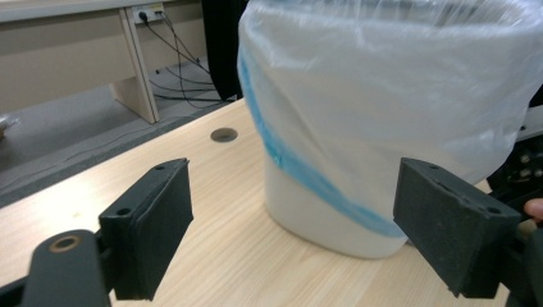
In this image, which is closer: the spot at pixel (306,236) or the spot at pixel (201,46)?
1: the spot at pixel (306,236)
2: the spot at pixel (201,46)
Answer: 1
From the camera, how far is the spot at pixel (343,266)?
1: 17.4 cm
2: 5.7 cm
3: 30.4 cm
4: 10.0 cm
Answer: 3
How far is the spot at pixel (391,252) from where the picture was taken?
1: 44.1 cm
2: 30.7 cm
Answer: 2
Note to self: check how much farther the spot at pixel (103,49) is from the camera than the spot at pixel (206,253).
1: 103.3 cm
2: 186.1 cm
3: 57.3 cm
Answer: 1
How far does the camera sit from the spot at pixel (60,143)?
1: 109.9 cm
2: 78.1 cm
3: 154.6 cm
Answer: 3
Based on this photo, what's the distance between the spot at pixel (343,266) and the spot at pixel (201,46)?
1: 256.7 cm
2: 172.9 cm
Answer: 2
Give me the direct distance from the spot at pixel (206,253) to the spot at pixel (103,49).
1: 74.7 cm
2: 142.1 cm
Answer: 2
